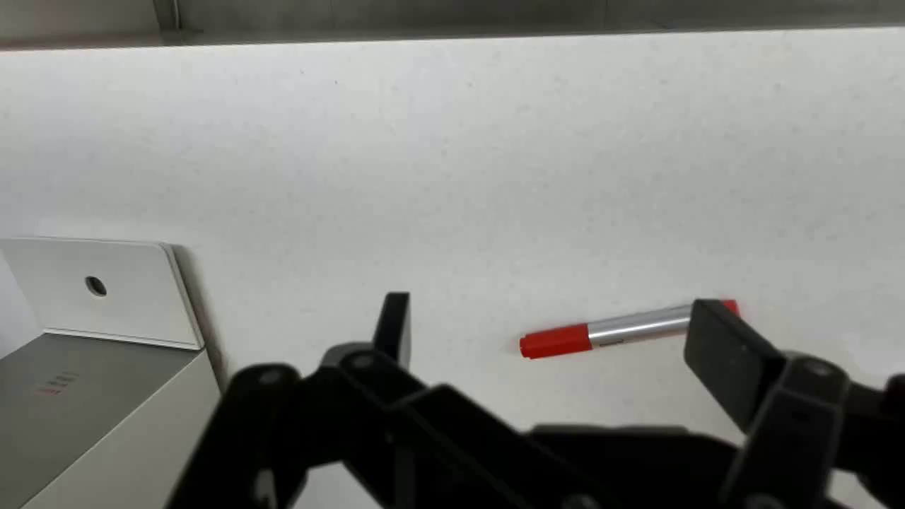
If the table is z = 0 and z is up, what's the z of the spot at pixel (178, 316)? 16 mm
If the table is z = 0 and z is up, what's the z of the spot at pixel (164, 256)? 16 mm
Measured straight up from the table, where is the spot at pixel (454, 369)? 0 mm
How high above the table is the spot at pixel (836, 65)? 0 mm
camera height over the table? 316 mm
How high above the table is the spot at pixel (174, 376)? 49 mm
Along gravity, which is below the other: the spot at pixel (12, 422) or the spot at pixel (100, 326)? The spot at pixel (100, 326)
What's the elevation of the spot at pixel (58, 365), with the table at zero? 58 mm
